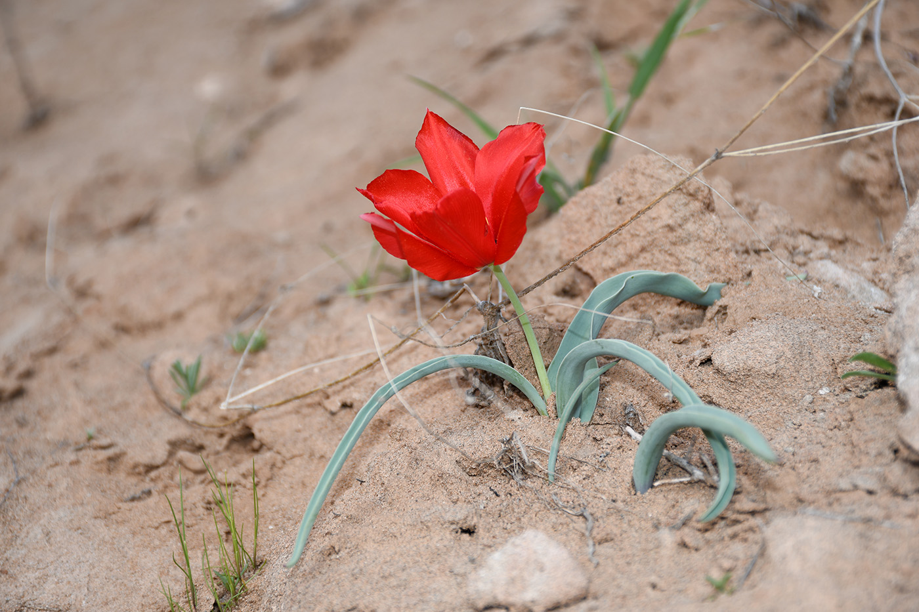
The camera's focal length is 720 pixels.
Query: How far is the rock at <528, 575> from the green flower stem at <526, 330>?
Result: 4 in
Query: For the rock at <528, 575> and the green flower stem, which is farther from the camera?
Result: the green flower stem
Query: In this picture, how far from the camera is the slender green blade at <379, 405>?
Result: 11 in
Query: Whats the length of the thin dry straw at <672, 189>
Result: 6 in
